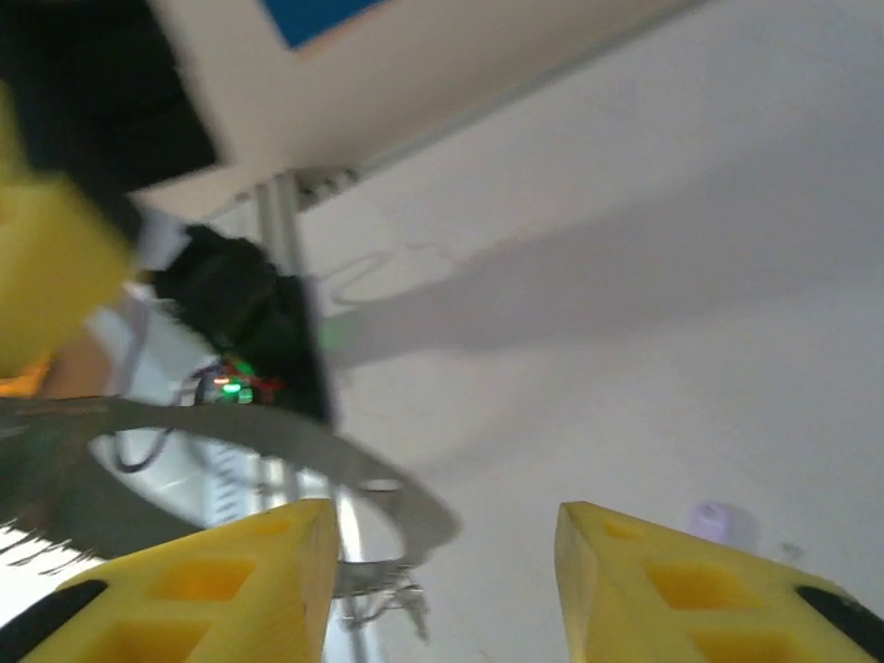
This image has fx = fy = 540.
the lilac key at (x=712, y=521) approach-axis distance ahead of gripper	165 mm.
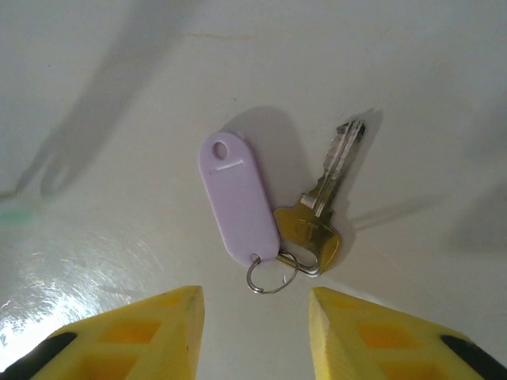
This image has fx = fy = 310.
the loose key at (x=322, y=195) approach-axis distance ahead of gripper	17 mm.
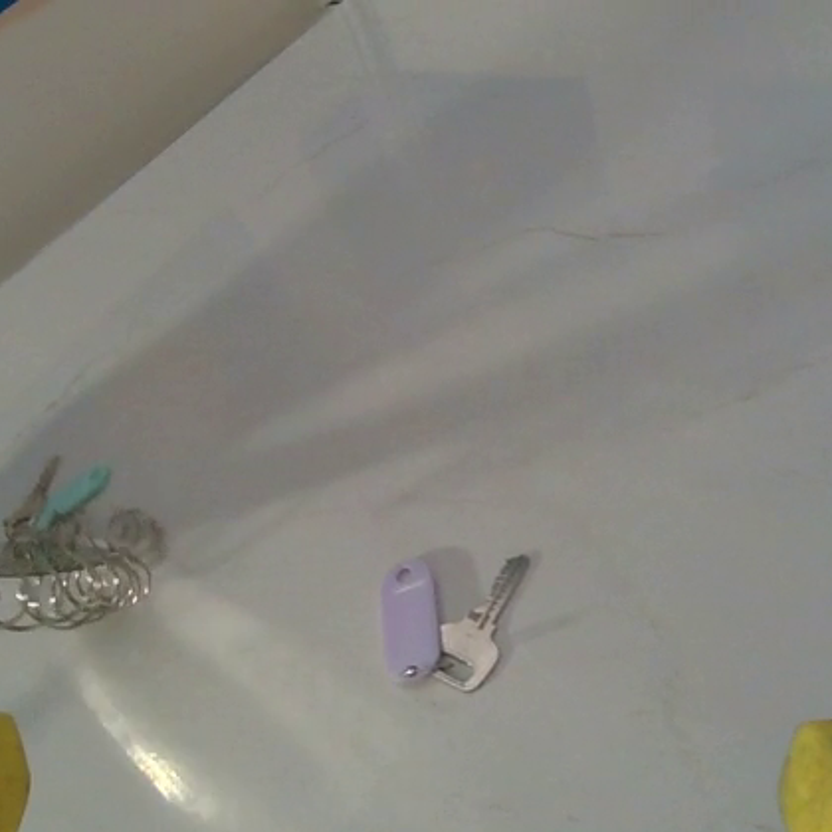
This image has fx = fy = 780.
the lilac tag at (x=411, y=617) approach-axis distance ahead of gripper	154 mm.
